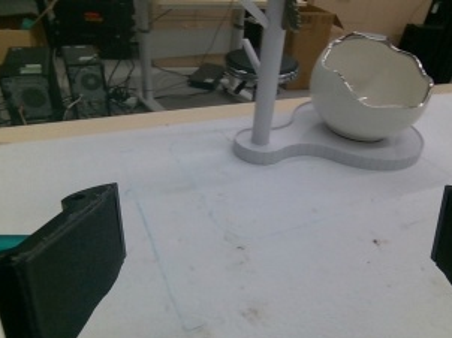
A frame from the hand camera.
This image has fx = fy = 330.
### How wide is the eggshell bowl from the gripper's point of view? A rough figure will do. Answer in a sentence.
My estimate is 13 centimeters.

### Compare the depth of the eggshell bowl and the black stool. Which is farther? Answer in a sentence.
That's the black stool.

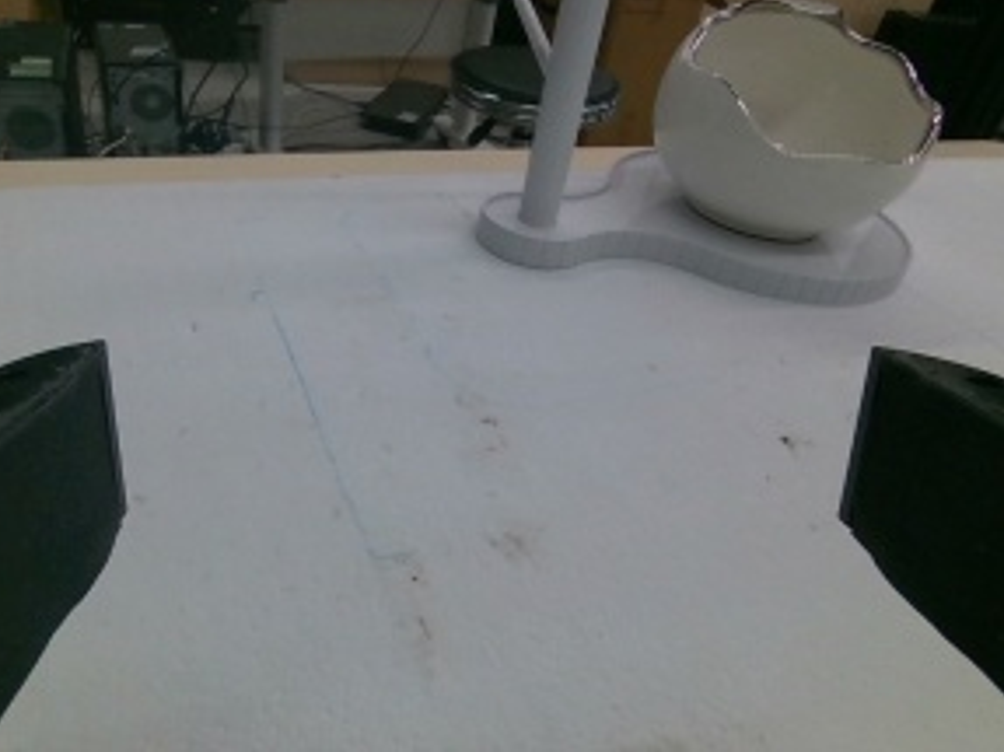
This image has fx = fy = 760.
### How wide is the bowl from the gripper's point of view? A rough figure will do. Answer in a sentence.
My estimate is 13 centimeters.

